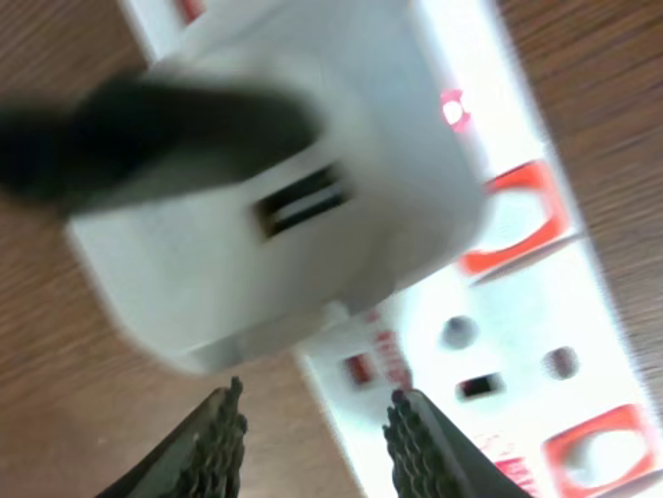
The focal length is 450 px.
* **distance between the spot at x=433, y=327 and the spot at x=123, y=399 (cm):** 11.9
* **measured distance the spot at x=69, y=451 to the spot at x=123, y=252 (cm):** 14.4
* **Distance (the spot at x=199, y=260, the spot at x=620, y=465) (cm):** 9.4
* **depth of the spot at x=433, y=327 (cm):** 9.3
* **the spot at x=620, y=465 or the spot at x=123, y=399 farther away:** spot at x=123, y=399
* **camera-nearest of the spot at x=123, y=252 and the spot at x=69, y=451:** spot at x=123, y=252
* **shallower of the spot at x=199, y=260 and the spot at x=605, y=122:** spot at x=199, y=260
